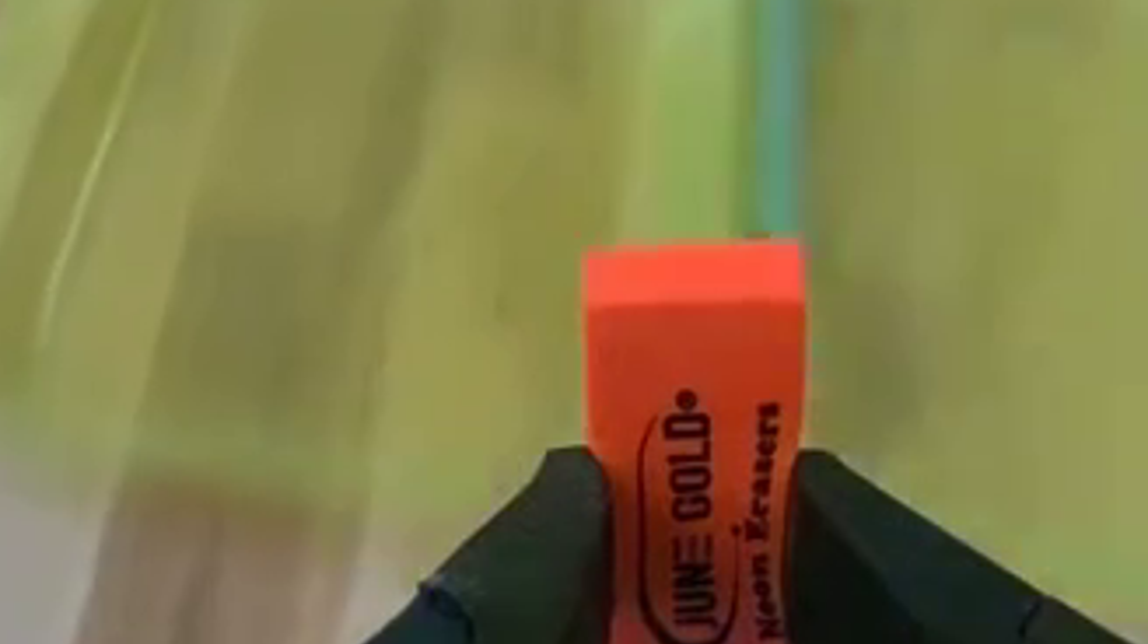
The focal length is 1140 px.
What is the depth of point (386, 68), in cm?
25.6
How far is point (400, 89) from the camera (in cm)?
25.5
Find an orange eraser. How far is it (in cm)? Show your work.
Position in the image: (694, 484)
Edge pixels: (610, 486), (789, 486)
Span in the image = 789 - 610 = 179 px
True span: about 1.6 cm
Depth = focal length * true span / span in the image = 1140 * 1.6 / 179 = 10.2 cm
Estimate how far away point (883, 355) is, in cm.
25.0
